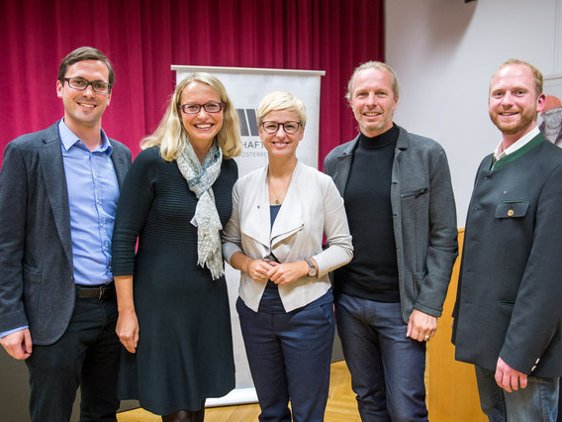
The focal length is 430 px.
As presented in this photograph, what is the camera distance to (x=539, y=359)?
4.47 ft

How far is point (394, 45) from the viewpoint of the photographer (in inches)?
187

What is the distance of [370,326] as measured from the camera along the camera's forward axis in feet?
5.93

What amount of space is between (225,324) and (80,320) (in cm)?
53

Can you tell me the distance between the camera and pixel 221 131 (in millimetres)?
1758

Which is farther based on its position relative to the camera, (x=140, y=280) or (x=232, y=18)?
(x=232, y=18)

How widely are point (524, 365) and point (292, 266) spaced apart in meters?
0.82

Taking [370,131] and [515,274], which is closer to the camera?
[515,274]

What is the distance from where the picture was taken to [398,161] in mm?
1742

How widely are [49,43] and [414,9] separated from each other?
3.49m

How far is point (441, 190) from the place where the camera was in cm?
171

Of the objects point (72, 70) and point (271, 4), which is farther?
point (271, 4)

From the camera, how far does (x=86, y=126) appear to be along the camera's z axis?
1660 mm

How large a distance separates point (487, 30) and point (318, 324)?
3297mm

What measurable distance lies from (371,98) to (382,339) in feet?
3.27

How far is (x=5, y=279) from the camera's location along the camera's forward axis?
1484 mm

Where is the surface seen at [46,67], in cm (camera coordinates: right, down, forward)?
(-193, -118, 356)

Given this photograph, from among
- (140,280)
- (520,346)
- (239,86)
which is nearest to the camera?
(520,346)

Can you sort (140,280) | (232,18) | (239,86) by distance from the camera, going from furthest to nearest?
1. (232,18)
2. (239,86)
3. (140,280)

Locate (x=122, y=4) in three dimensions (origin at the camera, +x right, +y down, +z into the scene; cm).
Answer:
(-138, -180, 376)

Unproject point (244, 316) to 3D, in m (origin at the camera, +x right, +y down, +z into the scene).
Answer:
(-0.14, 0.42, 1.70)

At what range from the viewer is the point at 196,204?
1596 mm

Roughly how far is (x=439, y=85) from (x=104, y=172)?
3555 mm
